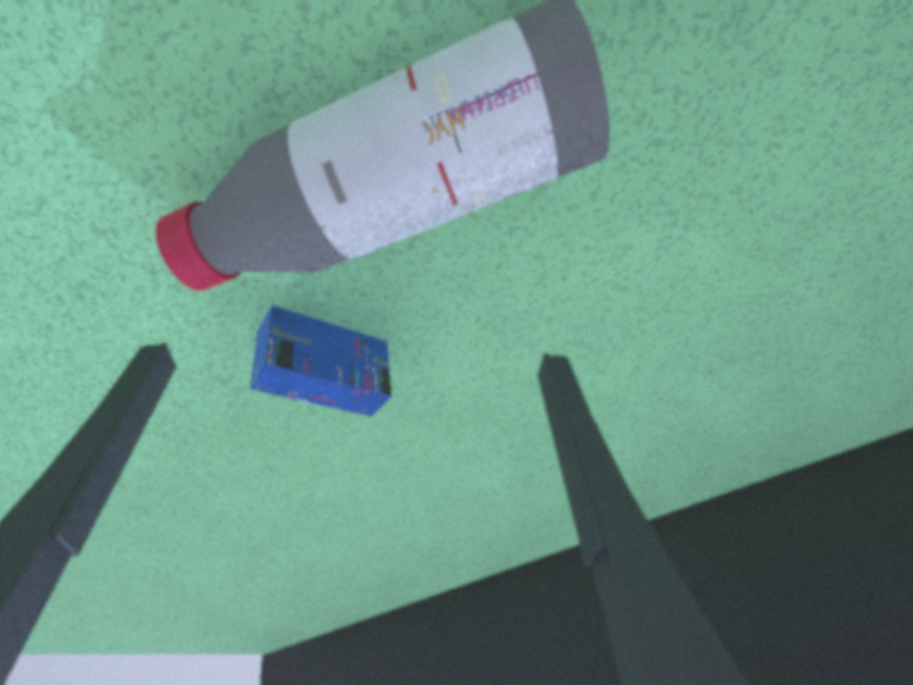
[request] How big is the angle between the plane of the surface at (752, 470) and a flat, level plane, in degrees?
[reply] 1
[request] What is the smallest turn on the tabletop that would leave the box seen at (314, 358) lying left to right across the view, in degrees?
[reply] 37
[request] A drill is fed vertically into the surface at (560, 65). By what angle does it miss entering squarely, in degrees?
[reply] 44
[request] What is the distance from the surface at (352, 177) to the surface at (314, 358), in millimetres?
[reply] 110
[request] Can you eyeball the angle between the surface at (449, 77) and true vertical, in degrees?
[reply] 21
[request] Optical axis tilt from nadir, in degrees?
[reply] 52
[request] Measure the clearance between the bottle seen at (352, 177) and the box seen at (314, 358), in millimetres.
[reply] 41
